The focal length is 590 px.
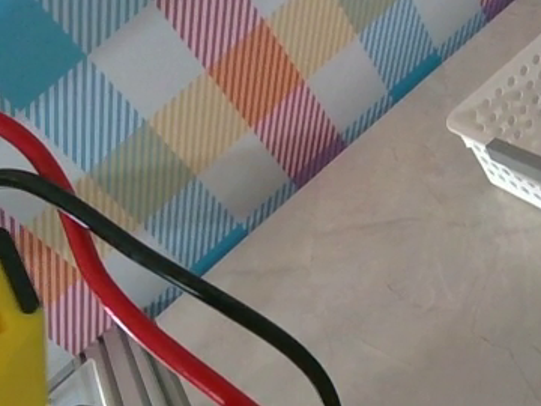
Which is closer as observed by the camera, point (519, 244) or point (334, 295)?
point (519, 244)

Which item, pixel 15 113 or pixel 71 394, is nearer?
pixel 15 113

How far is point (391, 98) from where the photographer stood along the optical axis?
79.1 cm

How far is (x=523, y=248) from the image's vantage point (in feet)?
1.483

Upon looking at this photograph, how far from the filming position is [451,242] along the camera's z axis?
503 millimetres

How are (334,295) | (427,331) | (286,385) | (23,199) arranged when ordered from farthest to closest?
(23,199)
(334,295)
(286,385)
(427,331)

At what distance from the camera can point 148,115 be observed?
679mm

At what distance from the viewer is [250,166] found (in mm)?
744

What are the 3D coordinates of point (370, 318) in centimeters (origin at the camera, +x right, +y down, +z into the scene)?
(8.7, 9.9, 49.9)

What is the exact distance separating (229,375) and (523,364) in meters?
0.280

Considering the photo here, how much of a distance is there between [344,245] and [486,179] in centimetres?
15.1

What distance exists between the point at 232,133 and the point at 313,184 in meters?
0.113

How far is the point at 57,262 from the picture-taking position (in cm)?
69.4

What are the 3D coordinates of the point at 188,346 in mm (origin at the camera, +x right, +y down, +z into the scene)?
(-85, 152, 625)

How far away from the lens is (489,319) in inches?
16.74

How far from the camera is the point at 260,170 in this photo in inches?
29.59

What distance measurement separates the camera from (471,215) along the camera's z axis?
51.3 centimetres

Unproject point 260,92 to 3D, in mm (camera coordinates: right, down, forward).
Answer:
(-9, -129, 718)

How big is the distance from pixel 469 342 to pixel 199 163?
404 millimetres

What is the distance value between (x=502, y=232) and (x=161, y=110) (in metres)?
0.393

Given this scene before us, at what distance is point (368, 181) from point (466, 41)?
239 millimetres

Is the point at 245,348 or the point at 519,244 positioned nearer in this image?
the point at 519,244

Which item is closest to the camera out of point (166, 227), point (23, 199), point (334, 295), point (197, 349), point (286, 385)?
point (286, 385)
